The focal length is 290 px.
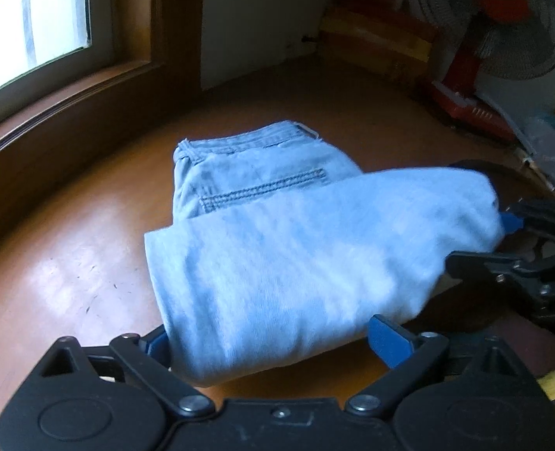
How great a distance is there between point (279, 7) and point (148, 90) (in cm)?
45.2

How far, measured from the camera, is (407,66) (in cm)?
78.3

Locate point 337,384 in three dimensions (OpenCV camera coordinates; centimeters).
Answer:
(4.3, 11.4, 18.3)

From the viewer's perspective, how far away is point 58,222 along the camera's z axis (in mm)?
260

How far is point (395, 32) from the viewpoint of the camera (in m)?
0.735

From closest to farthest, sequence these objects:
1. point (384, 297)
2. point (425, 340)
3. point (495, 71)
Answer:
point (425, 340) < point (384, 297) < point (495, 71)

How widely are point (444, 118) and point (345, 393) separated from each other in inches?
29.21

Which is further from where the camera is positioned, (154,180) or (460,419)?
(154,180)

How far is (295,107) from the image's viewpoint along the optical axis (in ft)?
1.639

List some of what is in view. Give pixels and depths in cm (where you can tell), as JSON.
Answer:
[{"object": "red standing fan", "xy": [487, 40]}, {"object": "orange-brown wooden floor", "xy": [59, 262], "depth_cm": 22.6}]

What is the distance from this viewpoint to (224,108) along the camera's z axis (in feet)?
1.541

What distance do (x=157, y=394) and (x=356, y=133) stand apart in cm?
47.7

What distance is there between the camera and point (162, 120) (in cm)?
42.7

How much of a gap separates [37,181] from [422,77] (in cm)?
101.6

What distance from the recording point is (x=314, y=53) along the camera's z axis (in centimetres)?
87.2

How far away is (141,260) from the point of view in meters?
0.241

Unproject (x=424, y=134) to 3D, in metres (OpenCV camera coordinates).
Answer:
(0.306, -0.196, 0.530)

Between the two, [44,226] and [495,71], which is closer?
[44,226]
